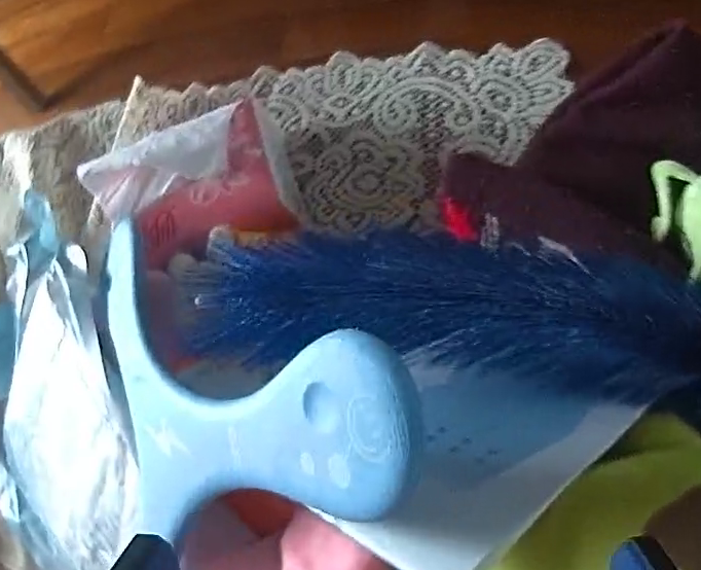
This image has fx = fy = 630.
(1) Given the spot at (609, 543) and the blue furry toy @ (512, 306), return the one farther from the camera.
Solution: the blue furry toy @ (512, 306)
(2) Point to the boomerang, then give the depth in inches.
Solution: (296, 429), 7 inches
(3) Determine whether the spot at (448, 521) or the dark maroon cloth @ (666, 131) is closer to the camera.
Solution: the spot at (448, 521)
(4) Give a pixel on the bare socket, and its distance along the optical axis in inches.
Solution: I'd need a view that shows the bare socket, and this one doesn't.
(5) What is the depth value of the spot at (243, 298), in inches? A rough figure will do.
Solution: approximately 10 inches
